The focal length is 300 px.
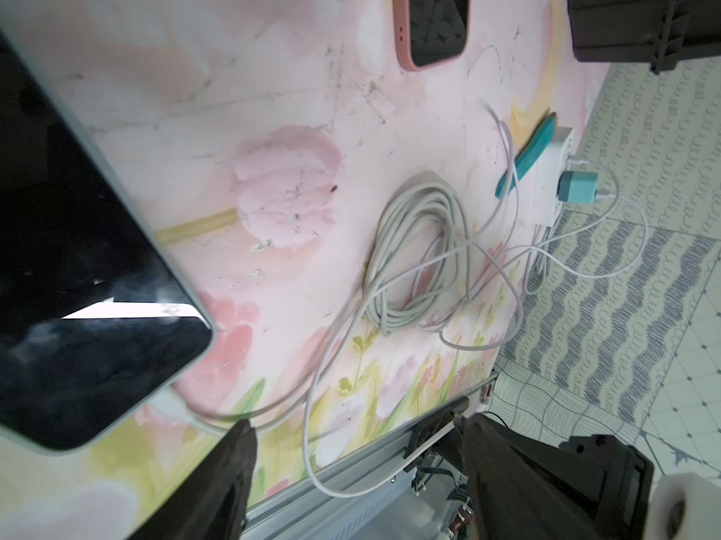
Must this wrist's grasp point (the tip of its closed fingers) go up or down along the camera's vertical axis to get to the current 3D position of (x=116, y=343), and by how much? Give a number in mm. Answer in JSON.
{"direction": "up", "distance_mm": 20}

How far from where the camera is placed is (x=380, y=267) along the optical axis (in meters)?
0.240

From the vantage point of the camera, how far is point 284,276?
0.186 m

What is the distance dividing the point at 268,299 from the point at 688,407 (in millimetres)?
746

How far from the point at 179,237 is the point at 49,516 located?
13.0 cm

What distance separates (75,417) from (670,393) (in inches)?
31.83

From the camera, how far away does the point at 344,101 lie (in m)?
0.174

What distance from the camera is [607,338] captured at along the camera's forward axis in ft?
2.010

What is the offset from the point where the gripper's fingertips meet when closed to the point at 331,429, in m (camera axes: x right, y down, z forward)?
(-0.026, 0.088, 0.184)

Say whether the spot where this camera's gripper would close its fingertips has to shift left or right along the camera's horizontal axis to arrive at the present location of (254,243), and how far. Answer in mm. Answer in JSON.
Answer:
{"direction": "left", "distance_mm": 57}

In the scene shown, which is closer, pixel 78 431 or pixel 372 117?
pixel 78 431

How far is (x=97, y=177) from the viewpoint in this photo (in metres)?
0.104

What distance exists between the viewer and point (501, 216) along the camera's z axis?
16.40 inches

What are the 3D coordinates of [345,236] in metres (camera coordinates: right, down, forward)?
(-0.011, -0.022, 0.213)

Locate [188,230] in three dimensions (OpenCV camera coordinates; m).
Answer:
(-0.079, -0.017, 0.139)

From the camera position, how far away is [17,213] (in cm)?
9.4

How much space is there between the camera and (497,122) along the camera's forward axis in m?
0.321

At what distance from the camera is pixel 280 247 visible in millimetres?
177

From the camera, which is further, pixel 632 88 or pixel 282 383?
pixel 632 88

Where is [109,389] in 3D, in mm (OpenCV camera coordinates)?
(-106, 47, 128)

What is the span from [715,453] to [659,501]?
596 millimetres

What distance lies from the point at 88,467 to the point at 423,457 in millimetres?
445

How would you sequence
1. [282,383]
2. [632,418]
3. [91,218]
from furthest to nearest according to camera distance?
[632,418], [282,383], [91,218]

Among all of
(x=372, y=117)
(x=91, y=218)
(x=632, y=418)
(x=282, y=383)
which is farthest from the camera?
(x=632, y=418)

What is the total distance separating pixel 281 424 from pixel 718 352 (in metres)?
0.722

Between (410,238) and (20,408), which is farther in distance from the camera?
(410,238)

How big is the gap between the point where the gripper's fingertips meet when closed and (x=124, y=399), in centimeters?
11.1
